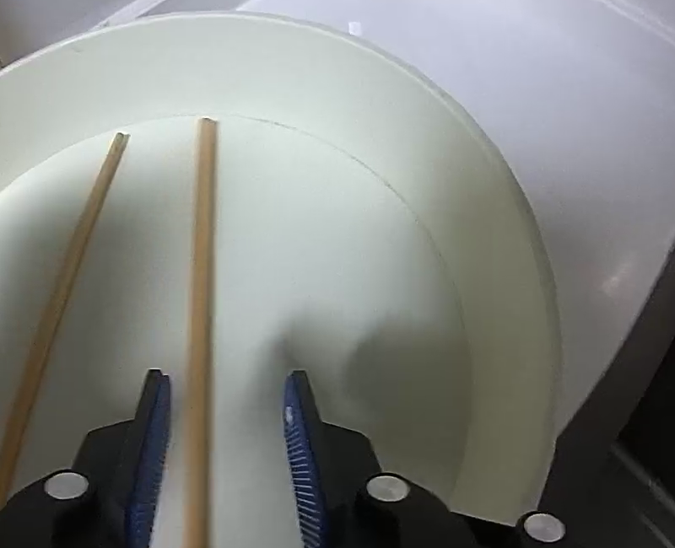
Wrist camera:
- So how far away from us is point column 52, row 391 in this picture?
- Maybe 18 centimeters.
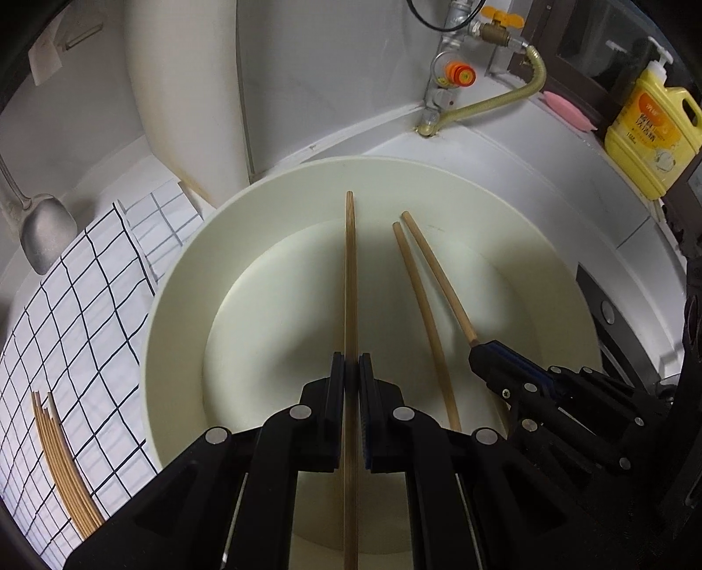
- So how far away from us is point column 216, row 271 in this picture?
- Maybe 16 centimeters.
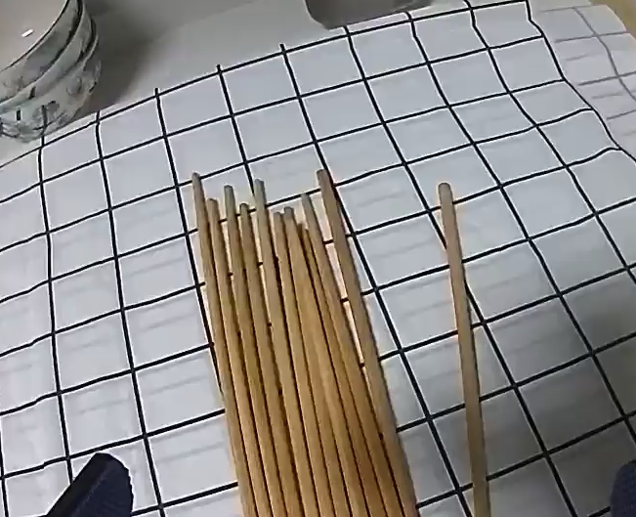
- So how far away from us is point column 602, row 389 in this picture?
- Maybe 28 centimeters.
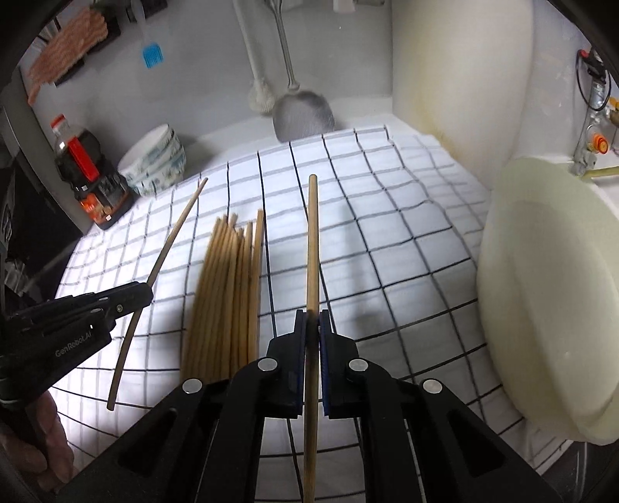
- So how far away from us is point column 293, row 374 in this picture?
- Maybe 8 centimeters.
